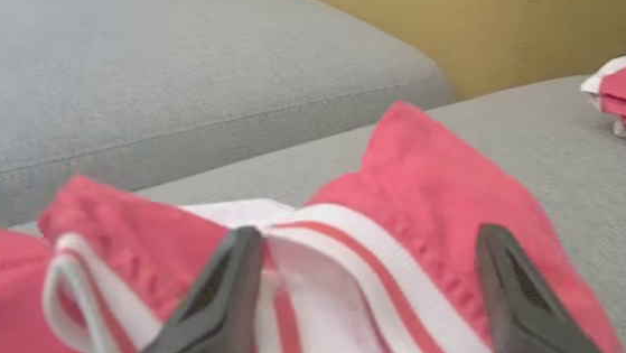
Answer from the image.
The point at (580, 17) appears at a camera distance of 63.7 cm.
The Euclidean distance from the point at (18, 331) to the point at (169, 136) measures 40.2 cm.
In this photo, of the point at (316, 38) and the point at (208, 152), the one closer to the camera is the point at (208, 152).
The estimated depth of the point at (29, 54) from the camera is 57.7 cm.
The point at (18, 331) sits 10.3 cm from the camera.
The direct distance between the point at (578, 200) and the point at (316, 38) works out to 41.5 cm.
